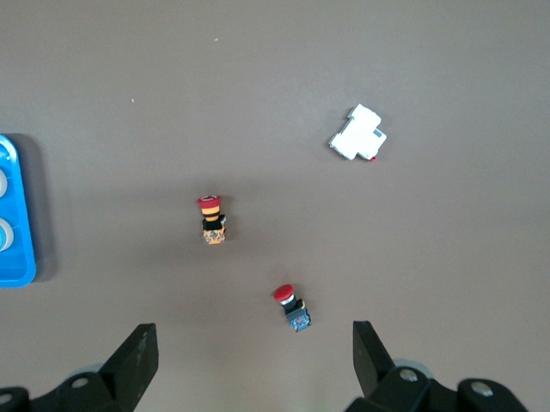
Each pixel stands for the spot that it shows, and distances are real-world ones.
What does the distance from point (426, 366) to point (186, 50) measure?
2.310 feet

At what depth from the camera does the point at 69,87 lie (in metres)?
0.538

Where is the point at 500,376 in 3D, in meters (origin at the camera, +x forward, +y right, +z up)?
(0.626, 0.425, -0.322)

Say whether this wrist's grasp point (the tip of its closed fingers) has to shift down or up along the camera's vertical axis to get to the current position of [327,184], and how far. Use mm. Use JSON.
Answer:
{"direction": "up", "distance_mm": 97}

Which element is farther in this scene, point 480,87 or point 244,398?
point 244,398

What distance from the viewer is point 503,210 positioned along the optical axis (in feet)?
1.852

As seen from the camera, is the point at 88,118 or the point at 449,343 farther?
the point at 449,343

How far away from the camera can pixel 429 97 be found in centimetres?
53.1

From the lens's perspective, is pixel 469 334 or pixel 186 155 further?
pixel 469 334

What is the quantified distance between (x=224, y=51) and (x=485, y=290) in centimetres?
61.1

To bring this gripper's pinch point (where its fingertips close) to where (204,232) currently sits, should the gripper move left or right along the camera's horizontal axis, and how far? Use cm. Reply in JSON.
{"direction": "left", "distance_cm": 11.1}

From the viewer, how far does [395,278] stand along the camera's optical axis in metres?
0.592

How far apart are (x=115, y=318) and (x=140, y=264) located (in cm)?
12.1

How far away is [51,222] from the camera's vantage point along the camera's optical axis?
581mm

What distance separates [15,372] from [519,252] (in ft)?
3.171

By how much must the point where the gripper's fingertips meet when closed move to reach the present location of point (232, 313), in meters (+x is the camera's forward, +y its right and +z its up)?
(0.446, -0.071, -0.136)

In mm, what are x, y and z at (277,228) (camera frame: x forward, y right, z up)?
(578, 0, -37)

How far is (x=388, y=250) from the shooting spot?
0.582 metres

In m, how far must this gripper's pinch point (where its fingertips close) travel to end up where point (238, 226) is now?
0.419

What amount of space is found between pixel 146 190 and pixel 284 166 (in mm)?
239

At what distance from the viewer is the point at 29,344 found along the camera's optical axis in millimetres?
629

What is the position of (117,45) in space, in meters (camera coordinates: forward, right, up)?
(0.525, -0.254, 0.257)

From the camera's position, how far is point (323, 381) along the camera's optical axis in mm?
634

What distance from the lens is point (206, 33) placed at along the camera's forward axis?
520 millimetres

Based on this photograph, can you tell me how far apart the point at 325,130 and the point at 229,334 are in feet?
1.333
